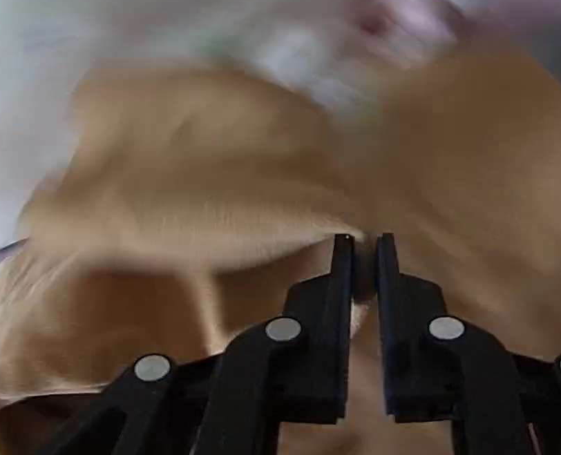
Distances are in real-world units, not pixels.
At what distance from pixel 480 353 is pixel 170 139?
0.458 ft

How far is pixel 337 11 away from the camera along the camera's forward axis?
26.7 cm

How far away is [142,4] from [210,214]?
0.544 ft

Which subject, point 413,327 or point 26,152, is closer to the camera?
point 413,327

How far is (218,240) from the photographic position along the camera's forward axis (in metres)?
0.14

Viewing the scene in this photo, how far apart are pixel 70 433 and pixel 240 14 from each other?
0.26 m

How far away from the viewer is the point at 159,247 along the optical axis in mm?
148

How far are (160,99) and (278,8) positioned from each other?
132 millimetres

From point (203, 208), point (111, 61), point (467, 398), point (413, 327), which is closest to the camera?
point (467, 398)

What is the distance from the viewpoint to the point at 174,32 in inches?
9.56

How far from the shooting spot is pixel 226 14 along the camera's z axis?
24.7 centimetres

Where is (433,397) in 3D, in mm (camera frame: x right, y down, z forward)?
(24, 30, 64)

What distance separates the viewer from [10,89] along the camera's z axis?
231 millimetres

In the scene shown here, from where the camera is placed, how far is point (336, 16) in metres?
0.27

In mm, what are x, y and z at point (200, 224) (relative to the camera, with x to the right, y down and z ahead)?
(-27, -1, 143)

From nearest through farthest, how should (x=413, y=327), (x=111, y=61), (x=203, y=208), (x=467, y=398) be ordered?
(x=467, y=398), (x=413, y=327), (x=203, y=208), (x=111, y=61)

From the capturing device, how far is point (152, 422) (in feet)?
0.20

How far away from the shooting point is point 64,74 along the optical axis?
236 mm

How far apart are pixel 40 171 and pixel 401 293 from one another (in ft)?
0.93

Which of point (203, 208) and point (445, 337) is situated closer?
point (445, 337)

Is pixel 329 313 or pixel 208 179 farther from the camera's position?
pixel 208 179

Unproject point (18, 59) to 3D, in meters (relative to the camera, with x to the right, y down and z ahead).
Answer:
(-0.175, -0.095, 0.221)

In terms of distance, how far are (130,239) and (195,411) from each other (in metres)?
0.09
